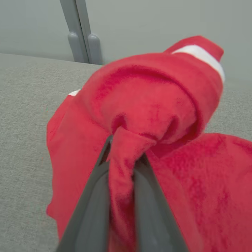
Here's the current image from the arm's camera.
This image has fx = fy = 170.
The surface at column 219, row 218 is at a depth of 7.0 inches.
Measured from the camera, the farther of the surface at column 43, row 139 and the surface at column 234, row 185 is the surface at column 43, row 139.
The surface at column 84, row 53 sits 24.3 inches from the camera.
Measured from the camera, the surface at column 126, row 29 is 20.1 inches away.
